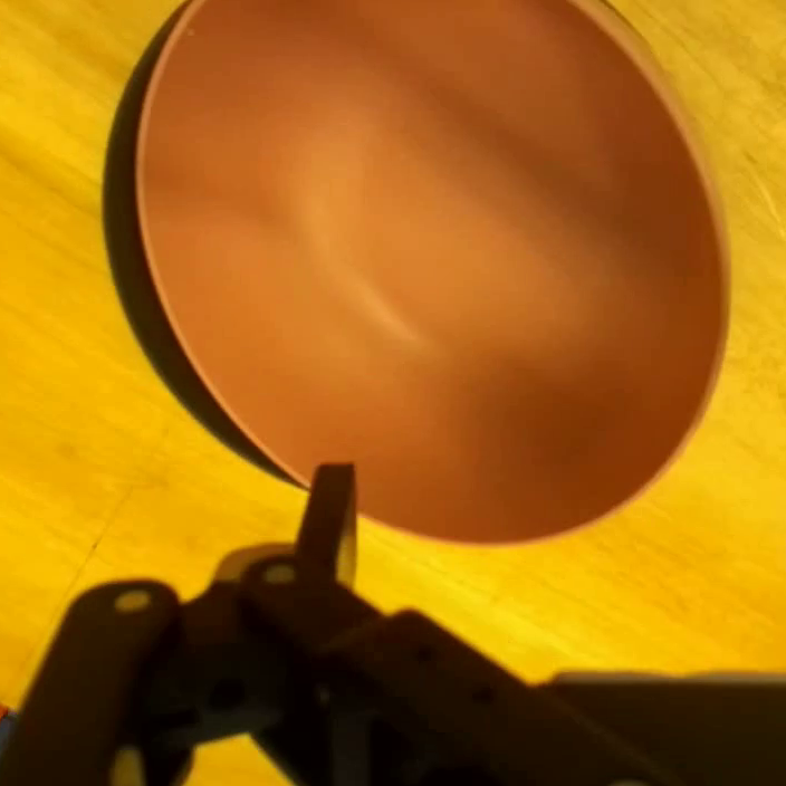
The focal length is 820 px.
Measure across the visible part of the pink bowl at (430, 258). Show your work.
Physical span: about 18.6 cm
Opposite edges: (117, 271), (726, 271)
Span in pixels = 726 - 117 = 609 px
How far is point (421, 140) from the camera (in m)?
0.278
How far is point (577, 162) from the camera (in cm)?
27.2
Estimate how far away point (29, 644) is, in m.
0.424
